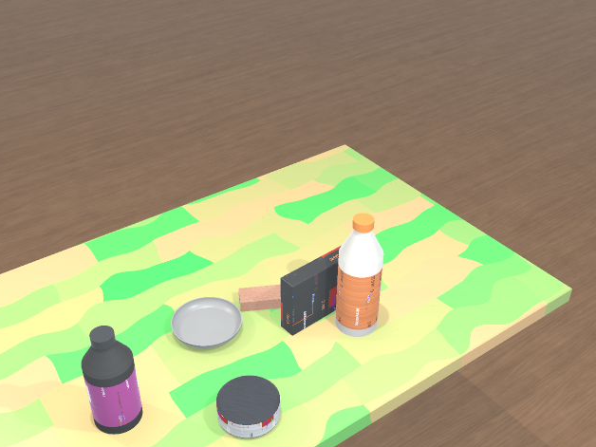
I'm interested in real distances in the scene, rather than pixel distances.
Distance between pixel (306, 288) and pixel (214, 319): 161 mm
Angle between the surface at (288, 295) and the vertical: 0°
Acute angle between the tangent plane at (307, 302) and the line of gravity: 0°
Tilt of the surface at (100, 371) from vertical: 33°
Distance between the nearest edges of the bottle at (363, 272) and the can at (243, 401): 165 mm
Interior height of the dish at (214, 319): 13 mm
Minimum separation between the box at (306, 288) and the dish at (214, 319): 59 mm
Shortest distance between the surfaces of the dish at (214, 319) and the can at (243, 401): 84 mm
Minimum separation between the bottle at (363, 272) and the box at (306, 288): 7 mm
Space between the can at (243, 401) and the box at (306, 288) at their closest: 118 mm
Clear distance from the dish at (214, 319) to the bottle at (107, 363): 111 mm
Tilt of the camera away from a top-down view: 54°
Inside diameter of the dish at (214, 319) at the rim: 105 mm
